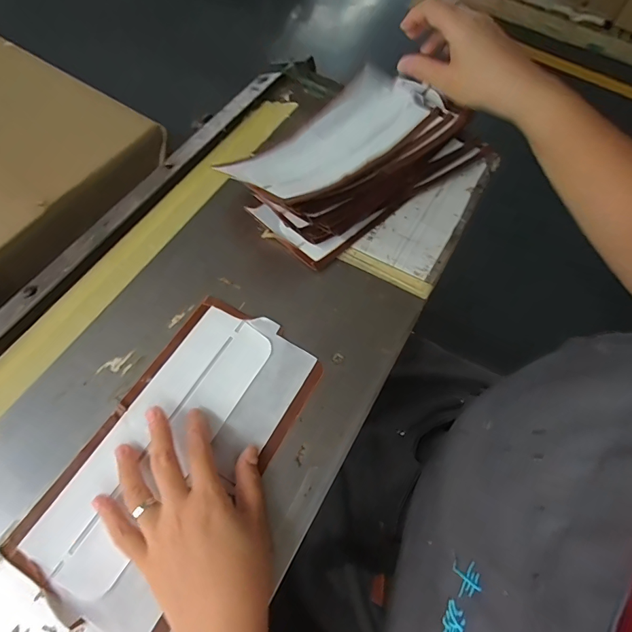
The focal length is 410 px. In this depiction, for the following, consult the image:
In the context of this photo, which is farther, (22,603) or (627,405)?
(22,603)

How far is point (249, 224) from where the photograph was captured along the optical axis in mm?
415

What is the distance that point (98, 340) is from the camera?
34.9cm

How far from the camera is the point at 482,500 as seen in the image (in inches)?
9.07

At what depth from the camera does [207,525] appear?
0.816ft

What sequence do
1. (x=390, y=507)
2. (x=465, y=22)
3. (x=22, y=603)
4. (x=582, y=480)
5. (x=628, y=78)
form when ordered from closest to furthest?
1. (x=582, y=480)
2. (x=22, y=603)
3. (x=465, y=22)
4. (x=390, y=507)
5. (x=628, y=78)

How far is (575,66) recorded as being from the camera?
2.09m

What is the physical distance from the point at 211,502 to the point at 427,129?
0.40 metres

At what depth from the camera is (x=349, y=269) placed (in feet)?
1.29

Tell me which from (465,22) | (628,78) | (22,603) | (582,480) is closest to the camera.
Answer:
(582,480)

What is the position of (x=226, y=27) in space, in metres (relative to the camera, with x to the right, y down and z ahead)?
(-0.355, -1.145, 1.636)

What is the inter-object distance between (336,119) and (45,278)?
0.33 m

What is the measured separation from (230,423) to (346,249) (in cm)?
19.6

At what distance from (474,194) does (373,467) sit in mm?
319

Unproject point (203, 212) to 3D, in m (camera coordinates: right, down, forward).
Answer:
(-0.113, -0.104, 0.415)

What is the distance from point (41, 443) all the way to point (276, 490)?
181 millimetres

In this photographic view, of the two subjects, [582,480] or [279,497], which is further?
[279,497]

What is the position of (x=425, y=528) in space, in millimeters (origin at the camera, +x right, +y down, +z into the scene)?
(70, 135, 262)

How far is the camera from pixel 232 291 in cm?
37.6

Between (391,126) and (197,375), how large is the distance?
330mm

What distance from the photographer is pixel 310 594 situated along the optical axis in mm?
435

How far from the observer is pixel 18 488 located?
0.30m

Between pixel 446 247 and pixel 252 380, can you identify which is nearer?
pixel 252 380
